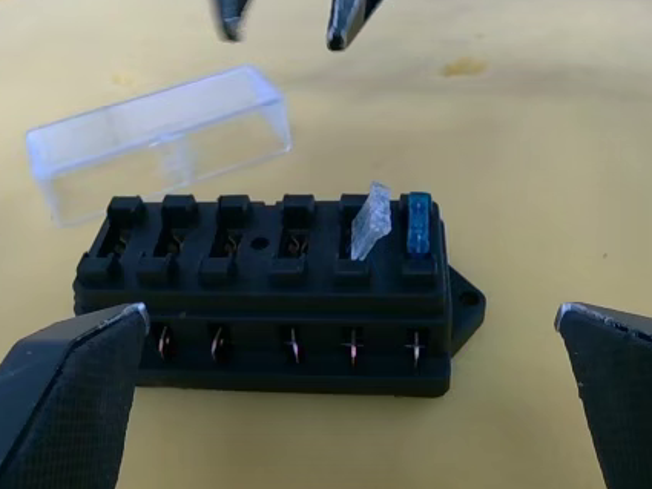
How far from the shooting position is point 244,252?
15.0 cm

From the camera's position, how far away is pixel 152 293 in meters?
0.142

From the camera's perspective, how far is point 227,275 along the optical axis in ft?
0.460

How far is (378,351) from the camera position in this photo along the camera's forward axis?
0.144m

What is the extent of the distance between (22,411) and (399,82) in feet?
0.756

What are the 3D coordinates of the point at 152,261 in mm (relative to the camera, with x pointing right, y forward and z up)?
(-41, 143, -4)

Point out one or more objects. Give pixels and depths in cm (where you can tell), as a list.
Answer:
- blue fuse (418, 227): 14.5 cm
- clear cover (158, 140)
- tilted grey fuse (375, 227): 14.5 cm

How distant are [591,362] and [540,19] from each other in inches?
9.98

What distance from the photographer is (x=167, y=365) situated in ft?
0.481

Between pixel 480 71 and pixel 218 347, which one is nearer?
pixel 218 347

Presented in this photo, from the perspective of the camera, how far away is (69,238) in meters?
0.199

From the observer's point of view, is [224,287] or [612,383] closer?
[612,383]

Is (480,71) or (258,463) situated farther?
(480,71)

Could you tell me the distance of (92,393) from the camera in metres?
0.077

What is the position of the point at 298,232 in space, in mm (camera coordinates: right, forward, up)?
(-7, 155, 3)

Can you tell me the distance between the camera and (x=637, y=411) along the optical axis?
0.082 meters

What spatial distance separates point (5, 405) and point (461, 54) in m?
0.259

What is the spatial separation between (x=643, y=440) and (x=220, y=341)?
9.4 centimetres
